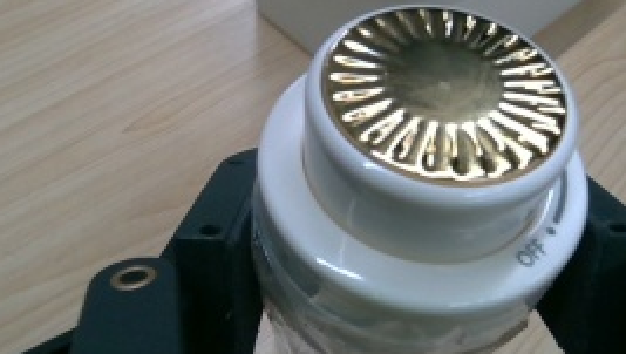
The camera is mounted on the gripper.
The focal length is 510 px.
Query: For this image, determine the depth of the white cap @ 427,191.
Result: 54 mm.
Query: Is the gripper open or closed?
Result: Partly open, around an object
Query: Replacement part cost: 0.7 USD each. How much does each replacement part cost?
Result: Each replacement part costs 0.7 USD.
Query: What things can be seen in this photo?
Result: Round knob, dark gripper jaws, wood-grain surface, pale box-like object
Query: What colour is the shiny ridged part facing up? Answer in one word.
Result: Gold
